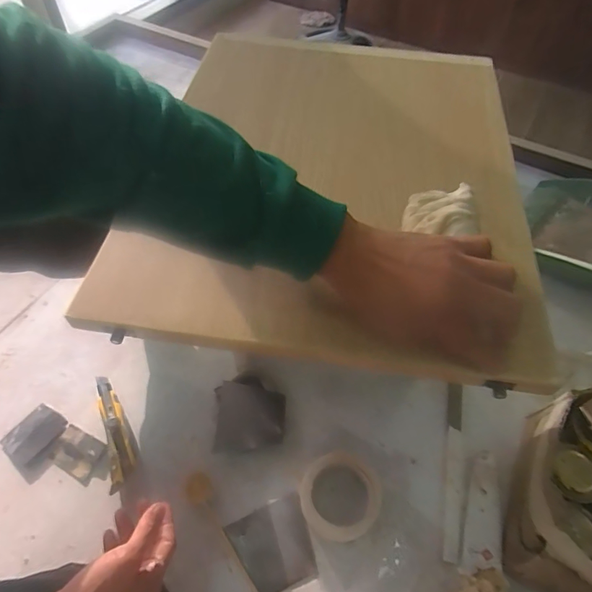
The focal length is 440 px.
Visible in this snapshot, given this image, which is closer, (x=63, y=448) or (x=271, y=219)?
(x=271, y=219)

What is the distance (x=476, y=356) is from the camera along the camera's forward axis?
0.326 meters

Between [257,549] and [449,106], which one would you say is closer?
[449,106]

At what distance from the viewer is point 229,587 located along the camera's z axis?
55.5 centimetres

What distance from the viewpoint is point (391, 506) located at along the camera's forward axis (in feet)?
1.993

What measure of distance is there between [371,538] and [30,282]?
2.388 ft

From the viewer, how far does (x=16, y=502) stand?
59.8 cm

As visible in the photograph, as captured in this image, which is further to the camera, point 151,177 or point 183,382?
point 183,382

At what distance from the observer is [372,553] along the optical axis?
555 mm

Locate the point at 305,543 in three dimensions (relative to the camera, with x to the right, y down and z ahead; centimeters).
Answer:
(1.3, 33.2, 58.4)

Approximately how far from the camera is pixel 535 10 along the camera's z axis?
2.024 meters

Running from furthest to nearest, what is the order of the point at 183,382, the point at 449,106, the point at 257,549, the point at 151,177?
the point at 183,382 → the point at 257,549 → the point at 449,106 → the point at 151,177

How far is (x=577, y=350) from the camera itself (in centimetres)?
76.3

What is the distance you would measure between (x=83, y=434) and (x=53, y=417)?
5.3 centimetres

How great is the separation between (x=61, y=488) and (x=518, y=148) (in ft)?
3.788

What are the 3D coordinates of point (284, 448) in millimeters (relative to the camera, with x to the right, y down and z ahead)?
(-17, 225, 643)

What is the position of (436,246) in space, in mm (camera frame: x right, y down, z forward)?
(102, -36, 316)

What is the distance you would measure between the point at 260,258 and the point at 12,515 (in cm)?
55.2

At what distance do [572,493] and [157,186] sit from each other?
1.966 ft

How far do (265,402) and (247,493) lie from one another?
0.422 ft

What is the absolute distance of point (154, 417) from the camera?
673mm

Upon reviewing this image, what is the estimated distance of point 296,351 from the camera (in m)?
0.354

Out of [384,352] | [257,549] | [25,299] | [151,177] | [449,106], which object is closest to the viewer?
[151,177]
